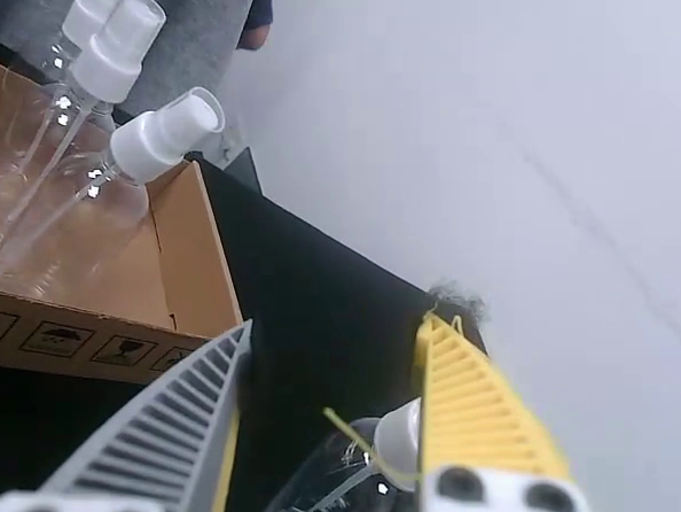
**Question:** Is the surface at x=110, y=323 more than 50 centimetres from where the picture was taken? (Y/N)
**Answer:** N

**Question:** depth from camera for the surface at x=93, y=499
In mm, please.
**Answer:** Roughly 71 millimetres from the viewpoint.

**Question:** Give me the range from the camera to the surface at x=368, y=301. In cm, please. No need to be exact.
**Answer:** I'd say 61 centimetres.

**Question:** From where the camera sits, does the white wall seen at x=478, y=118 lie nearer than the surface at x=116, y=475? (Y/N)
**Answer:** N

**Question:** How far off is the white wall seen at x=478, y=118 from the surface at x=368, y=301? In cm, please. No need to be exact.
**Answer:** Close to 39 centimetres.

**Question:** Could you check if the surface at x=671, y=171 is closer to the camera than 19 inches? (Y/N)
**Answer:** N

